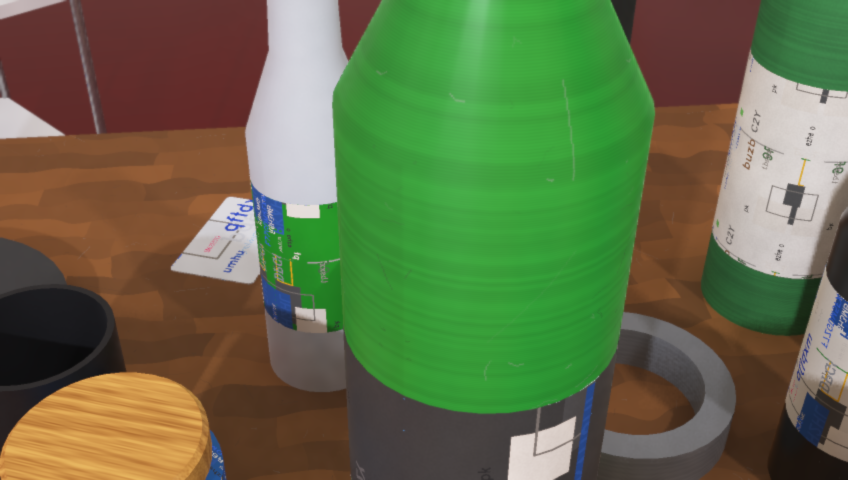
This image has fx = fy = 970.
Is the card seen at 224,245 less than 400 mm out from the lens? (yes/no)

No

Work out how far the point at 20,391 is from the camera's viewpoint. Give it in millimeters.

385

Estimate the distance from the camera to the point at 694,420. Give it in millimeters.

456

